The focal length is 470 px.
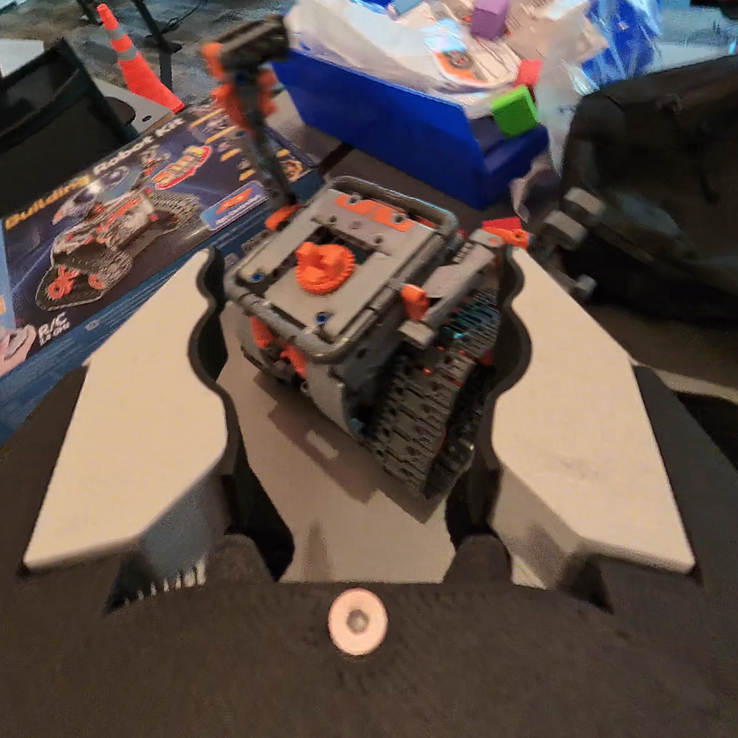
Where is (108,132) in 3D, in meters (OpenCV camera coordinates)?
(-0.698, -0.640, 1.153)

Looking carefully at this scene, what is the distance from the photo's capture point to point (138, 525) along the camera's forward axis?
0.066m

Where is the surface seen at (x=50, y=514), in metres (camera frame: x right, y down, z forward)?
(-0.043, 0.019, 0.066)

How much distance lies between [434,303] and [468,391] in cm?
9.0

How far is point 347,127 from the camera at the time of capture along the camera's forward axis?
1.361ft

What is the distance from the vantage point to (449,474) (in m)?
0.276

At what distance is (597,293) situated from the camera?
29.2cm

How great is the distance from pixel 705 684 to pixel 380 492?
23.2 centimetres

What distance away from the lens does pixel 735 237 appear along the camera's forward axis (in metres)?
0.257

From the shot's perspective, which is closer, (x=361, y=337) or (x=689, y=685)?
(x=689, y=685)

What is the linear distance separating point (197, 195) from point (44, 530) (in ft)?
1.194

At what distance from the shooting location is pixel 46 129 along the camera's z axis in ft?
3.274

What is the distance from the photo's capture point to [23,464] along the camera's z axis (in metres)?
0.072

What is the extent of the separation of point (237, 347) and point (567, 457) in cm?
31.6

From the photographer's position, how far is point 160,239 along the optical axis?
354 millimetres

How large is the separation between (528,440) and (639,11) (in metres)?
0.368

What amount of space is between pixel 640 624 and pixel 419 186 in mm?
390

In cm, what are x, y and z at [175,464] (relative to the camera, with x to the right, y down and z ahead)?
(-2.9, 1.3, 7.2)

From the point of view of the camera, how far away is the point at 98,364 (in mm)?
88
